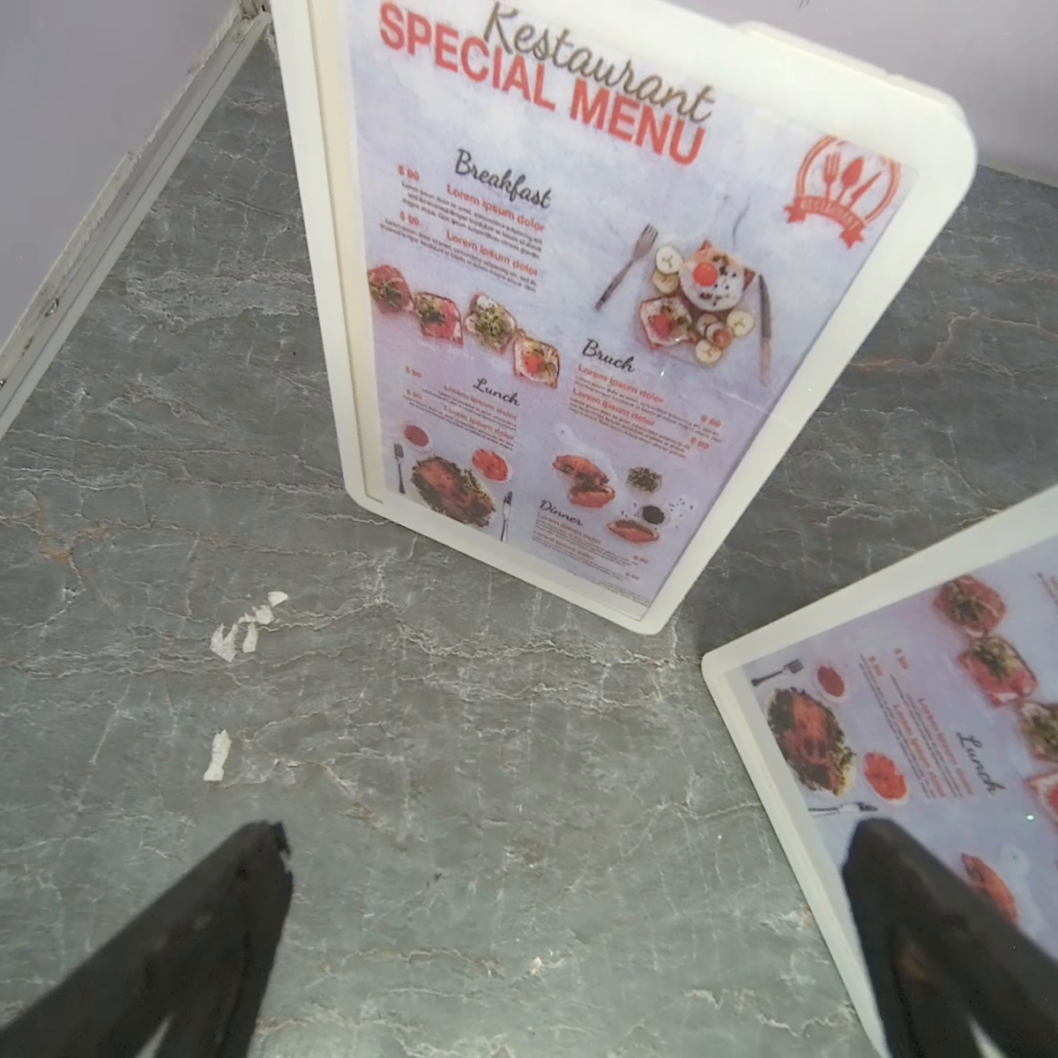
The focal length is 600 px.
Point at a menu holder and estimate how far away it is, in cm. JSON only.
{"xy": [630, 204], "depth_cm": 15.1}
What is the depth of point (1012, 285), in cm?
38.6
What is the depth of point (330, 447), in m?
0.314
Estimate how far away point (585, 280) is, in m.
0.169
